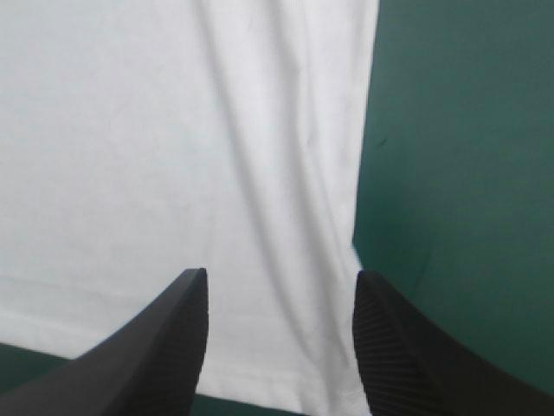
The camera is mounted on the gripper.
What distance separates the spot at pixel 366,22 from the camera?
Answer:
24.3 centimetres
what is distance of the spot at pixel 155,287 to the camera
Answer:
28.0 centimetres
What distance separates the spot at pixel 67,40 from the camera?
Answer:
28.5 centimetres
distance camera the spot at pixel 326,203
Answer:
24.9 centimetres
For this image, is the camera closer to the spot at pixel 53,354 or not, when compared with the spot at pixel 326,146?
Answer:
no
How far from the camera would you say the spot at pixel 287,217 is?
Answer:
25.9 centimetres
